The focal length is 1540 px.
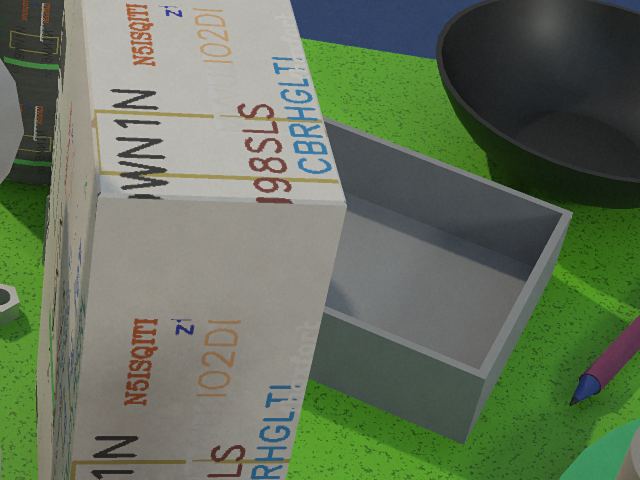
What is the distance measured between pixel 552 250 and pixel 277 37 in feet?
0.896

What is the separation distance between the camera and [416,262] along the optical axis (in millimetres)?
696

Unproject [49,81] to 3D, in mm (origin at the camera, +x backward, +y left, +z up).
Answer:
(-656, 115, 67)

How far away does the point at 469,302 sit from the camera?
0.680m

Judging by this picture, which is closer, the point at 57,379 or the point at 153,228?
the point at 153,228

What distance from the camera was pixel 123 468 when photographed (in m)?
0.415

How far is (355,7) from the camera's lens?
260.4 centimetres

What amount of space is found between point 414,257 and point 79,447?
0.313 m

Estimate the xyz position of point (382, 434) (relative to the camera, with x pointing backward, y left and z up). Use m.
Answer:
(-0.612, -0.025, -0.077)

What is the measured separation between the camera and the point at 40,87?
2.157 ft

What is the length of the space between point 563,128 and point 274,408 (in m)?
0.428

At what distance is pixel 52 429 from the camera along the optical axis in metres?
0.492

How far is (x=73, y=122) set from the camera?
1.435 feet

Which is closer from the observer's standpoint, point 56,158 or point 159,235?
point 159,235

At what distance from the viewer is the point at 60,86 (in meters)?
0.499

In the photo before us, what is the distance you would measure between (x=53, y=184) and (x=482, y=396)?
19.5 centimetres

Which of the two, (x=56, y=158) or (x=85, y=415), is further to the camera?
(x=56, y=158)

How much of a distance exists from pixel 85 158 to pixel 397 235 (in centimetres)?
33.1

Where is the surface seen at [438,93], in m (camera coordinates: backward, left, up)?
(-0.815, -0.063, 0.077)

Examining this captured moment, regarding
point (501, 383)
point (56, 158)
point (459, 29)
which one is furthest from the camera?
point (459, 29)

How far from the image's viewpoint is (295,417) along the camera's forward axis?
1.355 feet

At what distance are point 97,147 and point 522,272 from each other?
0.366m

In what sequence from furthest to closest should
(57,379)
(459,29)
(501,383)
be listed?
(459,29) > (501,383) > (57,379)
